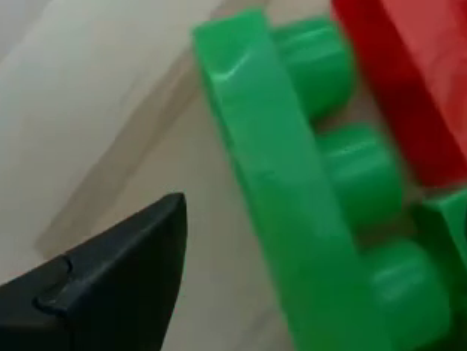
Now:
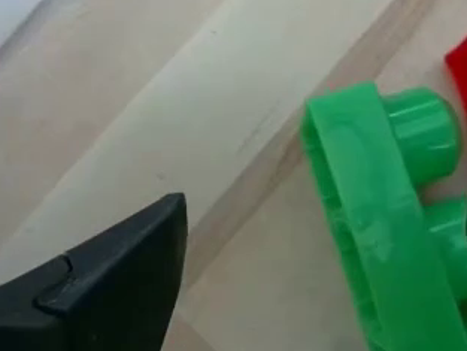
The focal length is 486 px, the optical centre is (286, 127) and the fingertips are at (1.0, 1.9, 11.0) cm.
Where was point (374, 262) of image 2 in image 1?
[269, 198]
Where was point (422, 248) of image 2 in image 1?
[315, 179]
